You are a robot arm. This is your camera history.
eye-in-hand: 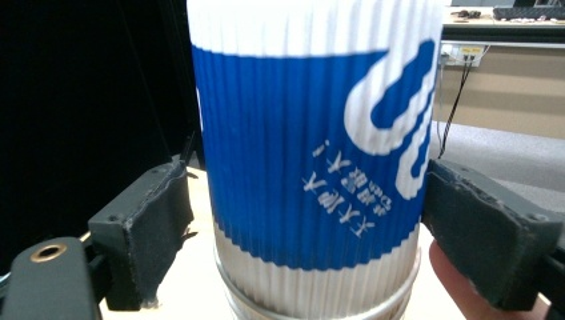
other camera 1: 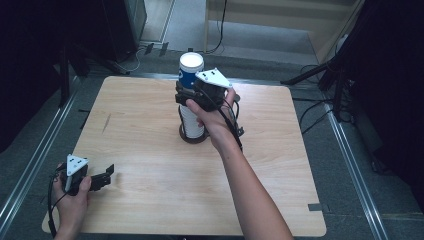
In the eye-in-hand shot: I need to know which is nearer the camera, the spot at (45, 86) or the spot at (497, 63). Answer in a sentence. The closer one is the spot at (45, 86).
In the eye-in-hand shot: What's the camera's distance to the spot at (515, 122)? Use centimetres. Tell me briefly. Roughly 120.9 centimeters from the viewpoint.
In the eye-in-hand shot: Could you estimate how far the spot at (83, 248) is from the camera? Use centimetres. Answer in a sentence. I'd say 6.3 centimeters.
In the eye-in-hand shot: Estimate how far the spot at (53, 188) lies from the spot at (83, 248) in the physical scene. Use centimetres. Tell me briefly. Close to 111.5 centimeters.
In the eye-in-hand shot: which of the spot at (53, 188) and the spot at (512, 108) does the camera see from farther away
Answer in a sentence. The farther one is the spot at (512, 108).
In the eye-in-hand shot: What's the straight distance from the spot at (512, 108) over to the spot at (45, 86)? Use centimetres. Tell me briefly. ~169.8 centimeters
